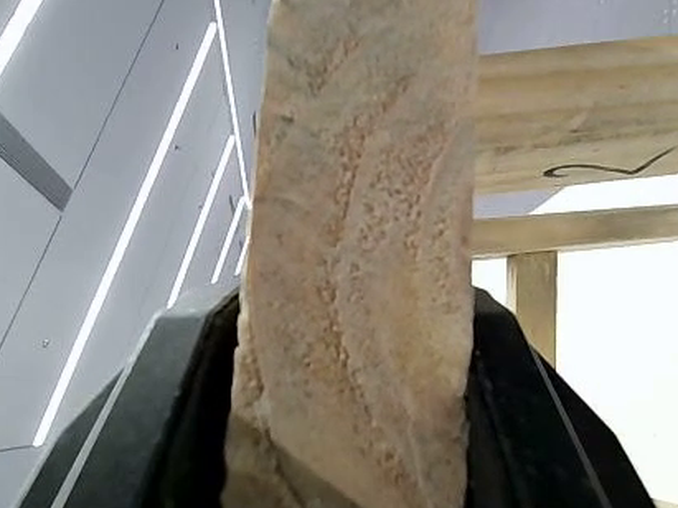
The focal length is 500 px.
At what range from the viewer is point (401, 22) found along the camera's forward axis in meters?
0.07

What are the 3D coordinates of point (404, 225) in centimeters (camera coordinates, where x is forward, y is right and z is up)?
(6.7, 0.9, 0.4)

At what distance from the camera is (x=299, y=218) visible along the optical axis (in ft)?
0.22

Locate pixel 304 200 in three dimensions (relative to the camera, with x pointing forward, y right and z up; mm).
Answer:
(67, -5, 7)

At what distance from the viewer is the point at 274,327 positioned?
0.206 feet

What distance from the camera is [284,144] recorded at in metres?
0.07

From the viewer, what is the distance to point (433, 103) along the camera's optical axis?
71mm

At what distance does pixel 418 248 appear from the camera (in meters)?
0.07

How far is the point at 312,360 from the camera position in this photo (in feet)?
0.20

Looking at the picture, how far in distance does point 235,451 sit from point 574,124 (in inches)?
4.19

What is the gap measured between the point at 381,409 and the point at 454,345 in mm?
12

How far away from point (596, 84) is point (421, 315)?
0.280 ft

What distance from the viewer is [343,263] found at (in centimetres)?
6.6

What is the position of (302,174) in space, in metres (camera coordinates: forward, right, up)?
(0.068, -0.005, 0.011)

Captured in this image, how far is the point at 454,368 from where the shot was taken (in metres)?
0.06

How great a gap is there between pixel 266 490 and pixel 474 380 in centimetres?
2.9
